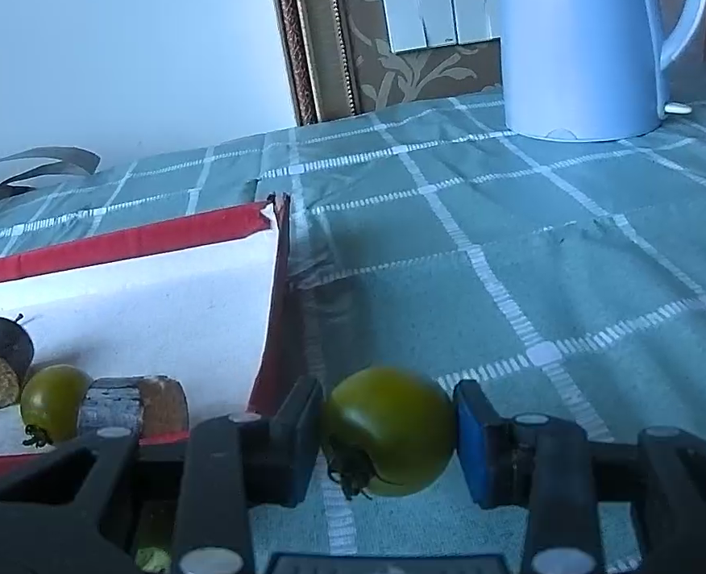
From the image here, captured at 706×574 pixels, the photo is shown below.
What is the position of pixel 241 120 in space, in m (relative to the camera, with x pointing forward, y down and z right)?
(0.754, -0.215, -0.147)

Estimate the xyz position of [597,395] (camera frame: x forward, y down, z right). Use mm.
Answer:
(205, 41, 89)

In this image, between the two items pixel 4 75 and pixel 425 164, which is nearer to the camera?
pixel 425 164

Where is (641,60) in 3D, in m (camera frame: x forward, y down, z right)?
(0.434, -0.187, 0.239)

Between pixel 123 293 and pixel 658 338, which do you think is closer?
pixel 658 338

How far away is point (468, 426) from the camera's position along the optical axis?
11.2 cm

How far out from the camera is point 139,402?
7.45 inches

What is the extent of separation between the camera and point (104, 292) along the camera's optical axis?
34.3 centimetres

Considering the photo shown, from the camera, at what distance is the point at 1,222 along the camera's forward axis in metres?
0.541

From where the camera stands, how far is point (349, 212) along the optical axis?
403mm

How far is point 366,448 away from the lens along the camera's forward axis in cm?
12.1

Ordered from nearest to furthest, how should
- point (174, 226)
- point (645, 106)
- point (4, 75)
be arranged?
point (174, 226) → point (645, 106) → point (4, 75)

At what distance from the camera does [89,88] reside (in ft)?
2.351

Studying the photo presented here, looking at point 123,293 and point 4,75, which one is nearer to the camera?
point 123,293

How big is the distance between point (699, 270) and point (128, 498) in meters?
0.276

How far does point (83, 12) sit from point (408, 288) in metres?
0.641

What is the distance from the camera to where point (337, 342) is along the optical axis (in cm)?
26.9

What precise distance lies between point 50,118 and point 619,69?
0.702m

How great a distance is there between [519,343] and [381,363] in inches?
2.29

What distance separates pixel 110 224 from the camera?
469 mm

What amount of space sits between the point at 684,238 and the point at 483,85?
51.0 cm

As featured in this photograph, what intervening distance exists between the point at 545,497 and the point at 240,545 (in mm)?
38

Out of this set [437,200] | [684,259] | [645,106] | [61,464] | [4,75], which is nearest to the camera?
[61,464]
